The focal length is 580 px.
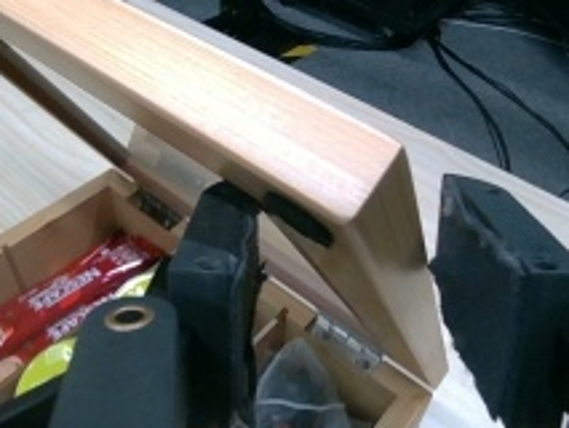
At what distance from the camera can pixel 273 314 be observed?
29.9 centimetres

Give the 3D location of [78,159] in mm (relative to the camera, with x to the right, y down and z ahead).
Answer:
(-168, -45, 477)

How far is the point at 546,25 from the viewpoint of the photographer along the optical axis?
1993mm

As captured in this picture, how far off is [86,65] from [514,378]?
0.08 meters

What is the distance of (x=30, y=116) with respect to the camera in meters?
0.51

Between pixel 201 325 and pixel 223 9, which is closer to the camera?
pixel 201 325

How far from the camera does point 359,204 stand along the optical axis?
7.8 centimetres

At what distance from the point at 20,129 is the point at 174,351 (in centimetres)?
49.5

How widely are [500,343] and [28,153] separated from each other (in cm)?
47.4

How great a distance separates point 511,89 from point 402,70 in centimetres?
33.4

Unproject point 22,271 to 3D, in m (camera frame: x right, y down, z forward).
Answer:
(-0.147, 0.032, 0.331)

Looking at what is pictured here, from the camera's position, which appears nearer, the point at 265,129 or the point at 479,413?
the point at 265,129

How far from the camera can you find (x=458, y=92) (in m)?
1.69

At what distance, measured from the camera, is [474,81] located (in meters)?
1.74

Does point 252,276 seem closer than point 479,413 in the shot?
Yes

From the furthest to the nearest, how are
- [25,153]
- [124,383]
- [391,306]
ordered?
1. [25,153]
2. [391,306]
3. [124,383]

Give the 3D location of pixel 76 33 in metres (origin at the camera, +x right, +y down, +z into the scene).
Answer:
(-0.036, -0.031, 0.100)

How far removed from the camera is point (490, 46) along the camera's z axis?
189.0 centimetres

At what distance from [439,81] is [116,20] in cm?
173.1

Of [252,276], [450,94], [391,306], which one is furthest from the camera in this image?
[450,94]

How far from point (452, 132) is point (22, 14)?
1.54 meters

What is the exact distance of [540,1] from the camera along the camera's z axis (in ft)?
5.92

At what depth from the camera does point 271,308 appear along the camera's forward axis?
29.8cm
